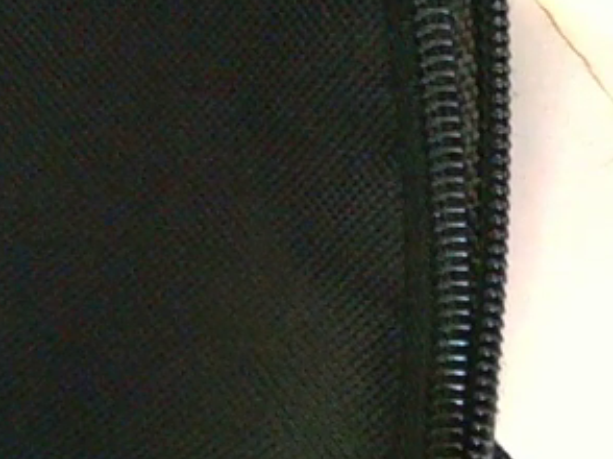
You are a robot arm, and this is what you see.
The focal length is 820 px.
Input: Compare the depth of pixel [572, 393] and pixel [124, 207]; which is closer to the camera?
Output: pixel [124, 207]
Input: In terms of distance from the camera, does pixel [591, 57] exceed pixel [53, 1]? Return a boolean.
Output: true
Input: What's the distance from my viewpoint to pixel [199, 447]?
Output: 10.7 cm
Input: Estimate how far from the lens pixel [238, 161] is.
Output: 11.0 cm
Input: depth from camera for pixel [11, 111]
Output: 12.0 cm
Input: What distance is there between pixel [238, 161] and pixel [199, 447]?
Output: 3.8 cm
